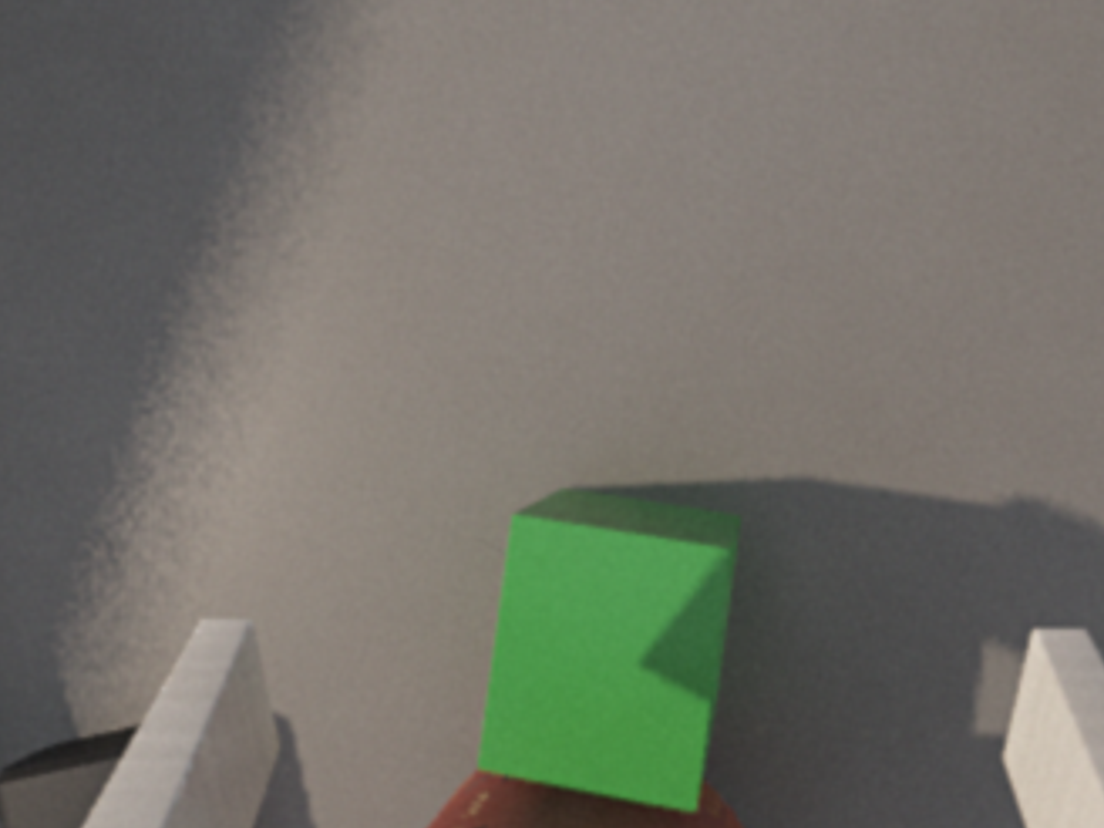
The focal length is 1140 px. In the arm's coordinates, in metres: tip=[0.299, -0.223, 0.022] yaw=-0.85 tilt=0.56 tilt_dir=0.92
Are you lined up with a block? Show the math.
Block: pixel (610, 644)
Spot straight below the gripper: (672, 620)
Offset right in the image ≈ -0.009 m
Offset up in the image ≈ -0.004 m
Image right, in the arm's axes = (cos(yaw), sin(yaw)) = (cos(-0.85), sin(-0.85)) = (0.660, -0.751)
Image up, in the arm's axes = (-sin(yaw), cos(yaw)) = (0.751, 0.660)
Move = offset right × image right + offset up × image up = -0.009 × (0.660, -0.751) + (-0.004) × (0.751, 0.660) = (-0.009, 0.004) m
Goal = tip + move = (0.299, -0.223) + (-0.009, 0.004) = (0.290, -0.219) m
Distance to move = √((-0.009)² + 0.004²) = 0.010 m
Lined up (within 0.02 m)? 0.010 < 0.02, so yes
